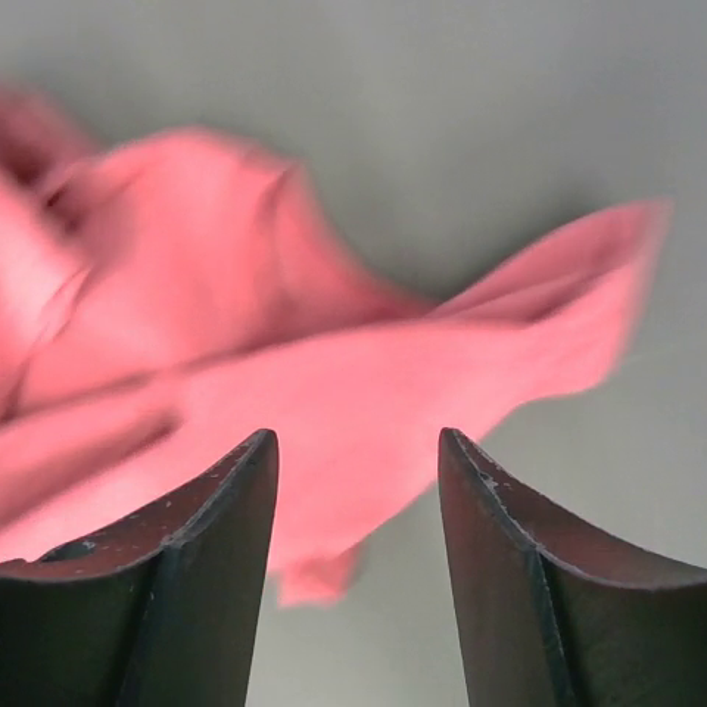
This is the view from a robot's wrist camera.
range to the pink shirt at (196,370) from gripper tips ... 6 in
